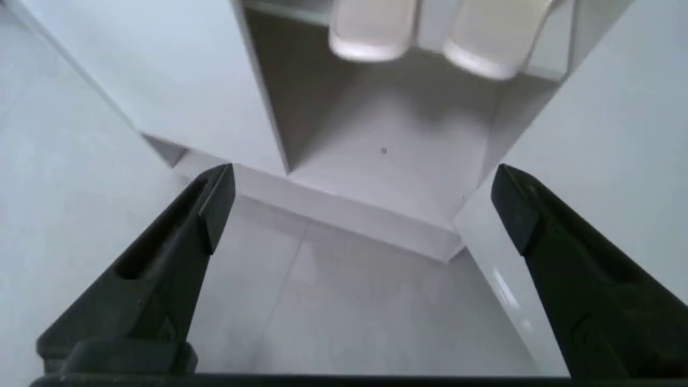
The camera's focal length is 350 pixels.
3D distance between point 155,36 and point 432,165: 38.1cm
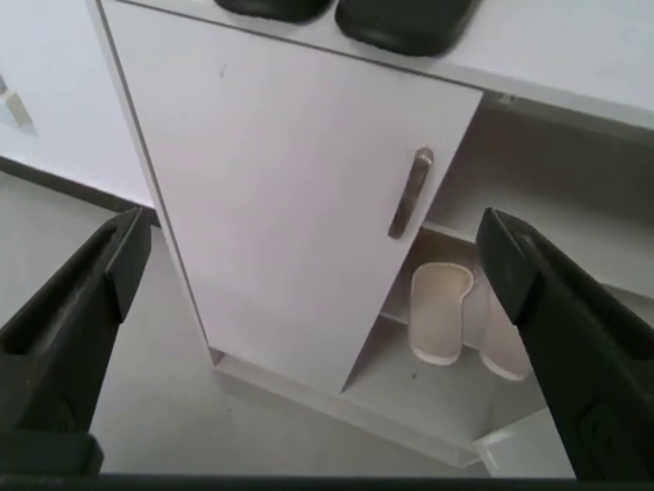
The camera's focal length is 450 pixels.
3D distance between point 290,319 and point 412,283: 19.8cm
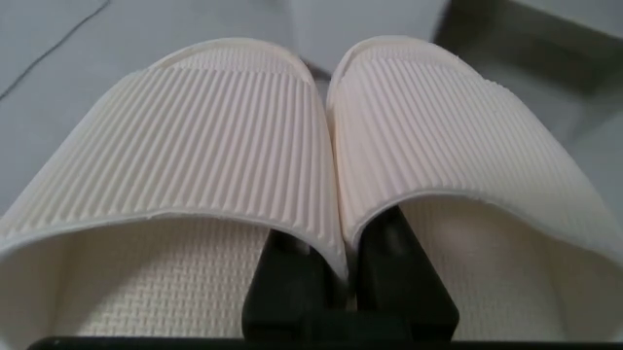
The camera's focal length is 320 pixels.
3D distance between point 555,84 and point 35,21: 149.7cm
